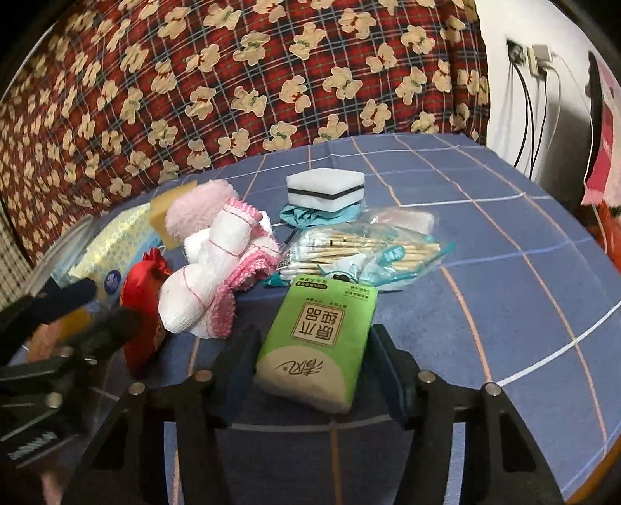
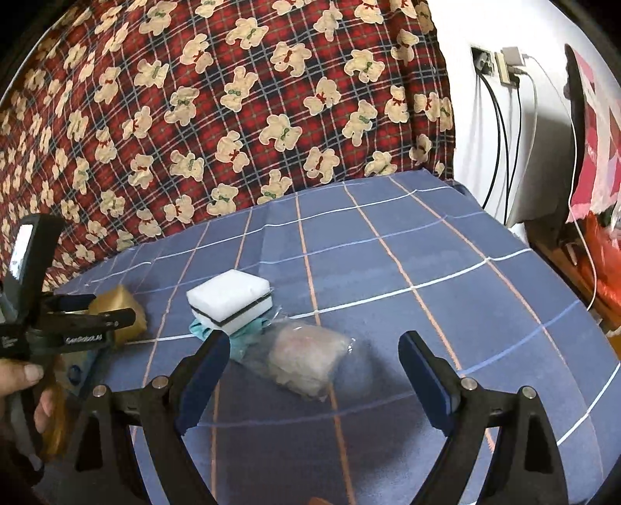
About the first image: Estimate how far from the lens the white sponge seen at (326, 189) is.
190 mm
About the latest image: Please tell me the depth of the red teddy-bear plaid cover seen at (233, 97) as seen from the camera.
316 mm
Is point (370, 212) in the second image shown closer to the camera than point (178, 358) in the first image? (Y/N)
N
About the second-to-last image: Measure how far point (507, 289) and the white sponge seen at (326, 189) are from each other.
164 mm
